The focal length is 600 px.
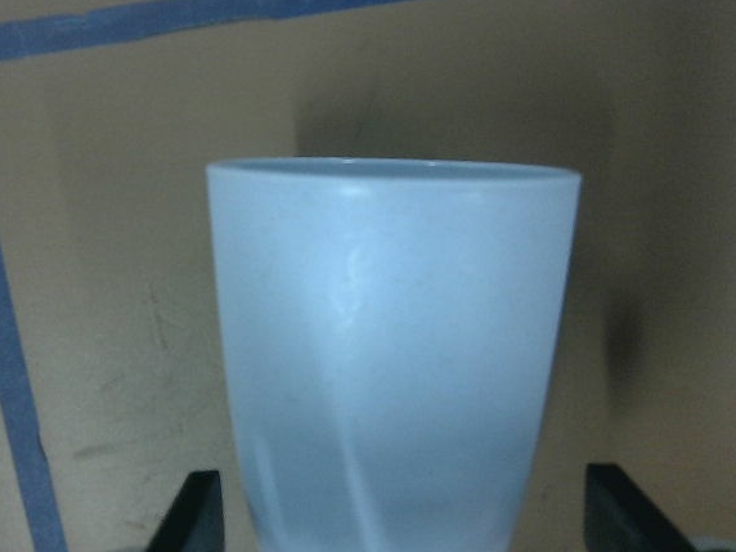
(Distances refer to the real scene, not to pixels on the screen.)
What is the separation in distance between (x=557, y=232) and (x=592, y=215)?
0.209ft

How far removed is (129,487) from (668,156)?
0.188 metres

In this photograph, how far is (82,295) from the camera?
17.1cm

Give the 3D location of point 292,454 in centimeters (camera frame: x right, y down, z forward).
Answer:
(-1.4, 3.4, 11.5)

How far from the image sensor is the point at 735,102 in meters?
0.172

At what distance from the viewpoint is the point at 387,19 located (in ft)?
0.539

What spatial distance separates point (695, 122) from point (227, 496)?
0.177 meters

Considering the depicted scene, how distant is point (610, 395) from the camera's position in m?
0.185

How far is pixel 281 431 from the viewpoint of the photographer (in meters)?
0.114

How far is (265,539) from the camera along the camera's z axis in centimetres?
13.0

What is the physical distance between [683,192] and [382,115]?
91mm

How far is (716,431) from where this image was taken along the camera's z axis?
18.8cm

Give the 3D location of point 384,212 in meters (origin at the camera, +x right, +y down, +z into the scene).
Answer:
(0.003, -0.010, 0.095)

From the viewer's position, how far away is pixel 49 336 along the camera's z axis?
0.172 metres

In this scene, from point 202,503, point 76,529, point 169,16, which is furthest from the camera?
point 76,529

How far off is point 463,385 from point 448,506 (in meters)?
0.026

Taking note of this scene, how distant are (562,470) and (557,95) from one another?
11.3cm

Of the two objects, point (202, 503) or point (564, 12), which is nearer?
point (202, 503)

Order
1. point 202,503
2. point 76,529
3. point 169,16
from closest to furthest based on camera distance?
point 202,503
point 169,16
point 76,529

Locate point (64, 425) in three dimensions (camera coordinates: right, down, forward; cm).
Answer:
(-9.0, 4.5, 17.7)

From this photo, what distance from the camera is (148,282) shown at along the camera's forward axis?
6.76 inches

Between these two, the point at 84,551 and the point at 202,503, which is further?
the point at 84,551
